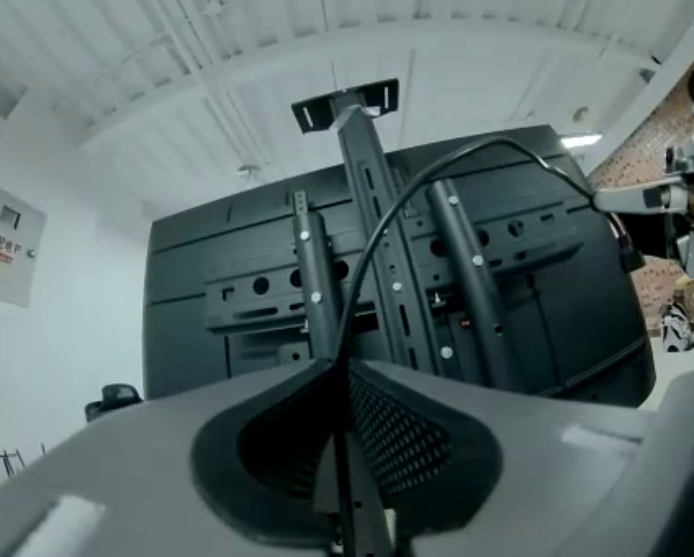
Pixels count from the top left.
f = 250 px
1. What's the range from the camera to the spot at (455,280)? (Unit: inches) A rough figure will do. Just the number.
14
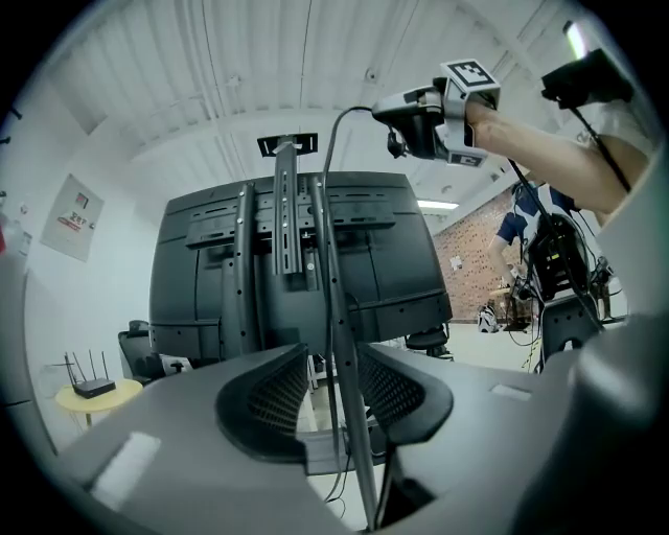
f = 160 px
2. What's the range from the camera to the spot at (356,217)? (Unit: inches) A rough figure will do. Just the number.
17
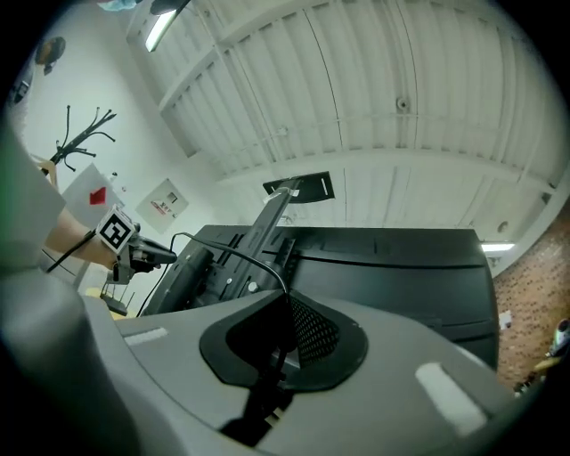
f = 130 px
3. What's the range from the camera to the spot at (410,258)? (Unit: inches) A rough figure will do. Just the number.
8
